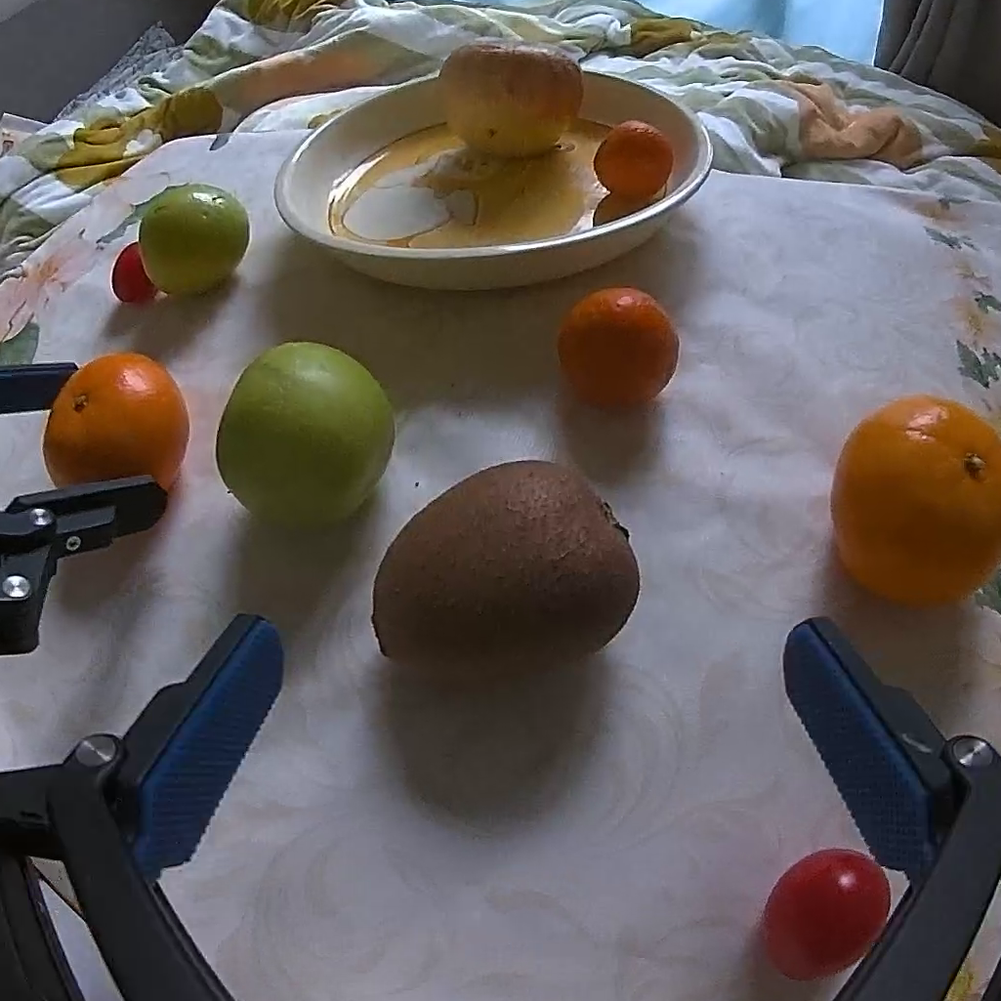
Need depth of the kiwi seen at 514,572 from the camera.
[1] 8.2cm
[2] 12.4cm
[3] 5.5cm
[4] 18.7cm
[2]
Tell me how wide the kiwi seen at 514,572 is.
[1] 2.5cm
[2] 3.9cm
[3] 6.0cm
[3]
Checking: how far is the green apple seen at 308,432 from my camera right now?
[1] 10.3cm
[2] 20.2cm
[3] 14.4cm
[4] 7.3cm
[3]
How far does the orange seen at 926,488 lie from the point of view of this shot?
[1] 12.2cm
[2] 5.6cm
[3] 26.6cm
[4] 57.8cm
[1]
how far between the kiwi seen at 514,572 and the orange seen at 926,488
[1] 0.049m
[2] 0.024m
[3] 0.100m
[3]
